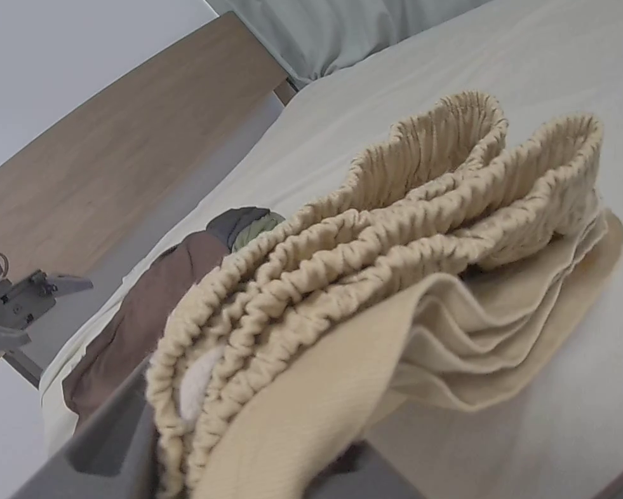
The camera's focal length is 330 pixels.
Who's farther from the camera here, the surface at column 94, row 3 or the surface at column 2, row 84?
The surface at column 94, row 3.
Seen from the camera, which is farther off, the surface at column 343, row 159 or the surface at column 138, row 176?
The surface at column 138, row 176.
Compute the depth of the surface at column 41, row 220 in camera coordinates.
~27.3 inches.
Estimate the real-world distance between the surface at column 94, row 3 and the surface at column 86, row 360.
~47.8 inches.
please estimate depth for the surface at column 289, row 72
~50.9 inches.
What's the distance from my viewpoint to the surface at column 86, row 360?
~18.7 inches.
